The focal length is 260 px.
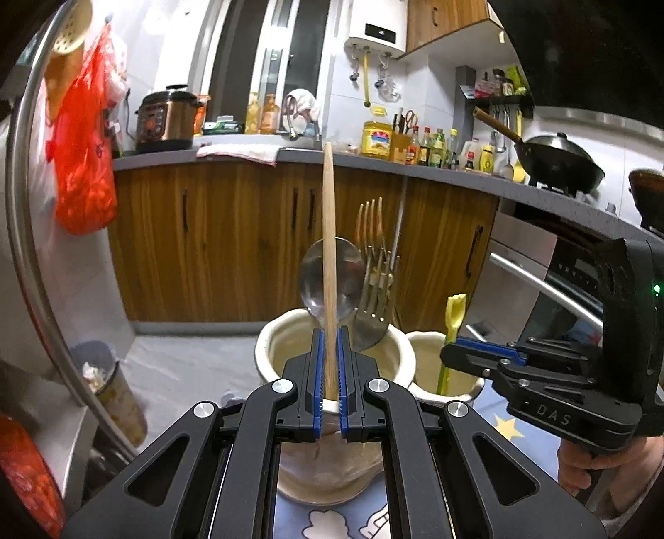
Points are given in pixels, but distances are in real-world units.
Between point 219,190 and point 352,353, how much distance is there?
2.809ft

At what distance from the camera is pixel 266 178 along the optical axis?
2.686ft

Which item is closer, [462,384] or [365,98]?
[462,384]

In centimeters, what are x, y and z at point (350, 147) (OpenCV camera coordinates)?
(9.4, -65.9, 121.6)

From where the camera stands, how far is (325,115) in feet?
4.23

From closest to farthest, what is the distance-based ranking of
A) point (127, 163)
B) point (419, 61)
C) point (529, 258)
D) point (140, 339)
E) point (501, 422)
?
point (501, 422) → point (529, 258) → point (127, 163) → point (140, 339) → point (419, 61)

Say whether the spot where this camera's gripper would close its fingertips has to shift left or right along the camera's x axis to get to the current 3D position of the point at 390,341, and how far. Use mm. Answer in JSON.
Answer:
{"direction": "right", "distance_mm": 34}

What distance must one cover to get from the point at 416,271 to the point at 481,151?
2.566 ft

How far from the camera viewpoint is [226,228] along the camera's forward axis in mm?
852

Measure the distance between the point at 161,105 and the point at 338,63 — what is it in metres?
1.02

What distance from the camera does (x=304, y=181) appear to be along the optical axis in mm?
860

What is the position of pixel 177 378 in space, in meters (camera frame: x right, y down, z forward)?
(-0.593, 0.399, 0.790)

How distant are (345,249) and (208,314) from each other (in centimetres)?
100.4

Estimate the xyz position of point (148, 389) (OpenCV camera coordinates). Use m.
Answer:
(-0.688, 0.429, 0.698)

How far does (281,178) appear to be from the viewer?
2.728 ft

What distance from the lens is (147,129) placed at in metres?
0.65

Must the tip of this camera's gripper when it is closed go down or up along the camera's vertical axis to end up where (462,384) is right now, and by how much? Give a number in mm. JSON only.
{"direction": "down", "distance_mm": 52}

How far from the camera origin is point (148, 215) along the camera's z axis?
735 millimetres

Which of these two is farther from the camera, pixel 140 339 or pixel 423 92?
pixel 423 92

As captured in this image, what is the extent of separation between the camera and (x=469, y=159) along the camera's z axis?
1.06 meters

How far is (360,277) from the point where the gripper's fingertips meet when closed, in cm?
4.0

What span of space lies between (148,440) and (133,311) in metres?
0.57

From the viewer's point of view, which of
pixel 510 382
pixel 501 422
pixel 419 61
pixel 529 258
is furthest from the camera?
pixel 419 61

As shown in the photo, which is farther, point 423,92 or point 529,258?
point 423,92

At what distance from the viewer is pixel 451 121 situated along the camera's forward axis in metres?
1.17

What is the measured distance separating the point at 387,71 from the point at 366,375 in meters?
1.70

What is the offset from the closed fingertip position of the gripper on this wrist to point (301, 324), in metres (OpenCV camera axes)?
(-0.019, -0.004, 0.023)
